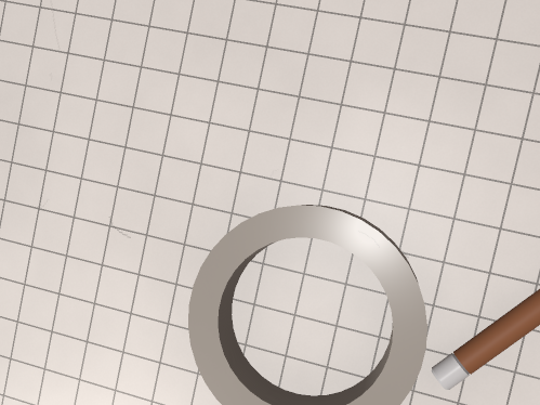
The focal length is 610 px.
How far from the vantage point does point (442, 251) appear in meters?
0.272

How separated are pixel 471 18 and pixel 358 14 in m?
0.049

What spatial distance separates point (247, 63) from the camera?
0.289 m

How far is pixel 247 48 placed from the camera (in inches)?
11.36

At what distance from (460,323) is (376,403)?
53mm

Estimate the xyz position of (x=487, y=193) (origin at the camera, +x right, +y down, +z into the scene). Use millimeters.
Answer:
(96, -4, 268)

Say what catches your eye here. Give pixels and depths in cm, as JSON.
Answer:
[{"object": "marker", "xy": [526, 316], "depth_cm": 25.4}]

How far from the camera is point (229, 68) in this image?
0.290 metres

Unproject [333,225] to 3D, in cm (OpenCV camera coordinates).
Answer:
(2.7, 1.0, 25.7)

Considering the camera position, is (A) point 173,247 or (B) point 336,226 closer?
(B) point 336,226

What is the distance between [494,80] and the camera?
0.267 meters

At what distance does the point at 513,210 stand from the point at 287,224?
3.91 inches

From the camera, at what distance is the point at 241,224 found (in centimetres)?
26.5

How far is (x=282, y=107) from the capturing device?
11.24 inches

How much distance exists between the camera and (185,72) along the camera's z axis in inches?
11.60

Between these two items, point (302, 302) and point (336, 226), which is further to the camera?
point (302, 302)

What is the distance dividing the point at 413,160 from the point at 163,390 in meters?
0.164
